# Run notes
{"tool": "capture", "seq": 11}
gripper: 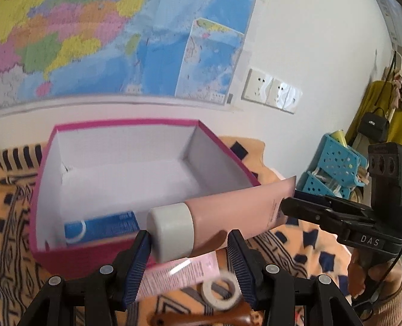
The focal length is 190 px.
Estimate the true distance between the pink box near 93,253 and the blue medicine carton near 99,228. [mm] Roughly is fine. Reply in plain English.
Close to 97 millimetres.
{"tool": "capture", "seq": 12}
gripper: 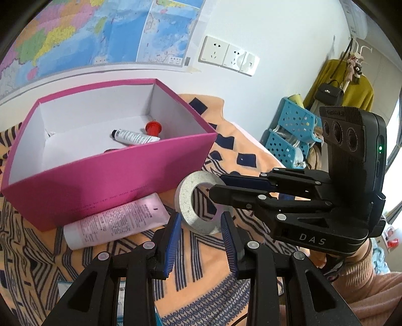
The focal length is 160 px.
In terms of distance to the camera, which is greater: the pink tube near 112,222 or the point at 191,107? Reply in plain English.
My answer is the point at 191,107.
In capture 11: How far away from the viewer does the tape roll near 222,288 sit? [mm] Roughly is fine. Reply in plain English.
The depth is 214 millimetres.
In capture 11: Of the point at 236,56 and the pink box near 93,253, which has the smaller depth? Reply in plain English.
The pink box near 93,253 is nearer.
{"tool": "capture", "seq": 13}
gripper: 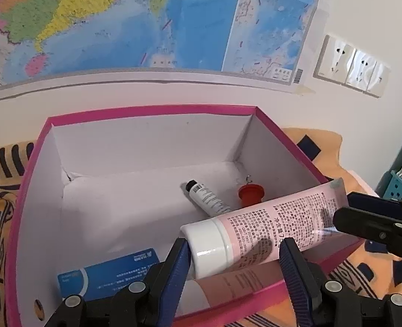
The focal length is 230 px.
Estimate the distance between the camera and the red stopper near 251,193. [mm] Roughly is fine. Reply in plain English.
Estimated at 295 millimetres.
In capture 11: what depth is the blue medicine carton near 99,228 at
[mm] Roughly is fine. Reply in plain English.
Close to 209 millimetres.
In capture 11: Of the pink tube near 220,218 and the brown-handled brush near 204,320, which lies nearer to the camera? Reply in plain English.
That's the pink tube.
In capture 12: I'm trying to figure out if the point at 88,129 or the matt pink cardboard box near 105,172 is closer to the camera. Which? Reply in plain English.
Should be the matt pink cardboard box near 105,172.
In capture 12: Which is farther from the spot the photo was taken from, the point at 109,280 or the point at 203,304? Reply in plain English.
It's the point at 203,304.
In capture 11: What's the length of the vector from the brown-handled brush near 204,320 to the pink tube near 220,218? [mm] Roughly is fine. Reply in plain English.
My estimate is 150 millimetres.
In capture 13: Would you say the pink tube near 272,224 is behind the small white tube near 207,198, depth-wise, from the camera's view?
no
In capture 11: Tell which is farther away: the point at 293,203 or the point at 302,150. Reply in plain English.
The point at 302,150 is the more distant one.
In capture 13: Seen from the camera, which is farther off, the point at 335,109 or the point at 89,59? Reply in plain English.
The point at 335,109 is the more distant one.
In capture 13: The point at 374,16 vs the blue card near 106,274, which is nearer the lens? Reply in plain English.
That's the blue card near 106,274.
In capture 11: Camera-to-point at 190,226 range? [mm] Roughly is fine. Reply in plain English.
Its depth is about 111 millimetres.
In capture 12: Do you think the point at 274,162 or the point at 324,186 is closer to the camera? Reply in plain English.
The point at 324,186 is nearer.
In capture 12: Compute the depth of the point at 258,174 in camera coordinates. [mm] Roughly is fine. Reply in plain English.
Roughly 350 millimetres.
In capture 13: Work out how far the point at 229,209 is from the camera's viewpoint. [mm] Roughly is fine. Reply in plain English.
I'd estimate 274 millimetres.
